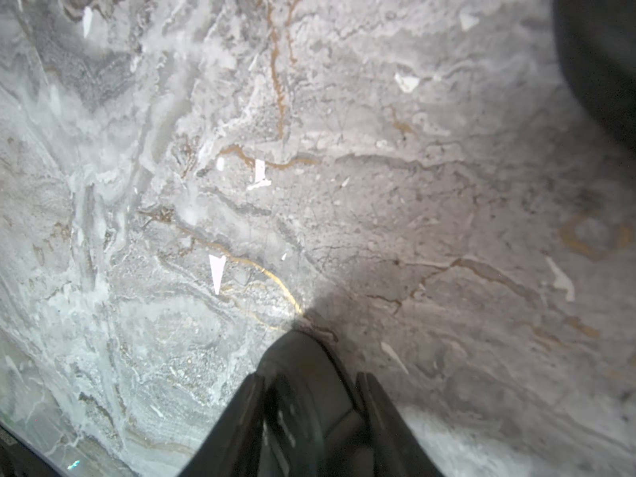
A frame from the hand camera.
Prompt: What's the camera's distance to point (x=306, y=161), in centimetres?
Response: About 10 cm.

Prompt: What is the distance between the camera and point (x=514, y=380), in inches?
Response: About 3 in.

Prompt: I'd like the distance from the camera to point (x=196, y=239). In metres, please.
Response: About 0.13 m.

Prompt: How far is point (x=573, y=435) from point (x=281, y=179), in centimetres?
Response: About 12 cm.

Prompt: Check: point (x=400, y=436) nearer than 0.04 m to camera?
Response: No.

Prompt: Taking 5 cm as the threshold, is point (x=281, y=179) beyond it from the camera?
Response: Yes.

